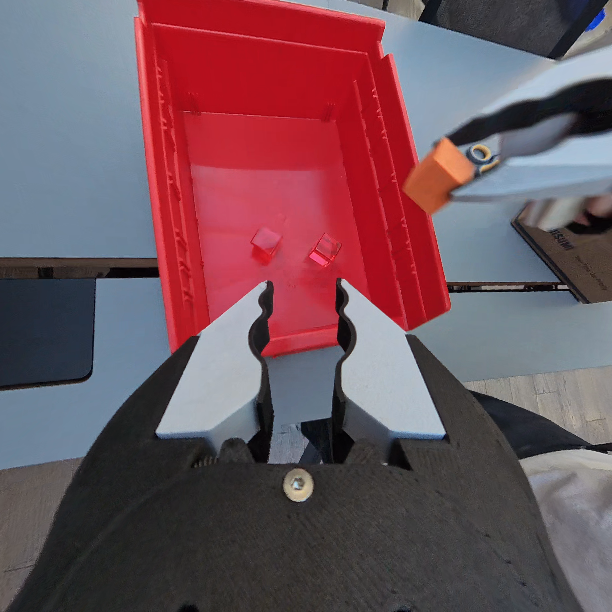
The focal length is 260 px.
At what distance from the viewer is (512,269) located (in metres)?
0.511

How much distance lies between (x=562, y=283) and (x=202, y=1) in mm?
733

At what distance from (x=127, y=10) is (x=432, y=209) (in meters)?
0.412

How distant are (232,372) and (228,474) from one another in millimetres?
32

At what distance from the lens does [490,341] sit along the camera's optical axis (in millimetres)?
471

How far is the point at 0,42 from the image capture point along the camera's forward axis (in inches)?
9.95

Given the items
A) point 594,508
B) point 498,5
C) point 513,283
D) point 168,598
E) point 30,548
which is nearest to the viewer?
point 168,598

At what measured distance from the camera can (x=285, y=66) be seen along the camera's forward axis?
262mm

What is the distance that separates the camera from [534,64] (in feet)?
2.053

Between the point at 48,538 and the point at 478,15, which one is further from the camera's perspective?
the point at 478,15

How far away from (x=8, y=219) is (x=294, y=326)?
0.280m

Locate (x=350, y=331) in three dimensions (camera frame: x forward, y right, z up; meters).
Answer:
(0.098, 0.017, -0.010)

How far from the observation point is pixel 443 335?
0.449 m

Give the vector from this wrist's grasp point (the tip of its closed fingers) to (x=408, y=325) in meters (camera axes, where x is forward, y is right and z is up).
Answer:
(0.104, 0.103, -0.034)

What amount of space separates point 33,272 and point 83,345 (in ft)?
0.288

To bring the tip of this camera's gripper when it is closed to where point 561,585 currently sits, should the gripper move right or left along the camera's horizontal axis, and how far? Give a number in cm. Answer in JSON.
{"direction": "right", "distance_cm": 4.2}

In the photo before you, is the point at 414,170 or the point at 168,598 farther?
the point at 414,170

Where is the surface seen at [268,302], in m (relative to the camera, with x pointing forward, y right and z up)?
(0.125, -0.018, 0.002)

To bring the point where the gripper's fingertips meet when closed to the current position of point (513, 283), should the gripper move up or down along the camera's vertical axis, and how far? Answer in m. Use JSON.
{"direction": "up", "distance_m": 0.031}

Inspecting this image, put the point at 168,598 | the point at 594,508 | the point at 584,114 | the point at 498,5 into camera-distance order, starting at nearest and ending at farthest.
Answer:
the point at 168,598
the point at 584,114
the point at 594,508
the point at 498,5

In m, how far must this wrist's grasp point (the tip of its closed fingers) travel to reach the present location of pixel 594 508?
0.400

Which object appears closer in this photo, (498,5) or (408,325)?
(408,325)

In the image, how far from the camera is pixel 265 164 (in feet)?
0.987

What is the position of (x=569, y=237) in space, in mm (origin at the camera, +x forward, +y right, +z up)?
(473, 485, 125)

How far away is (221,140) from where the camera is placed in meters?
0.292

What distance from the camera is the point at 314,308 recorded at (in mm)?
289
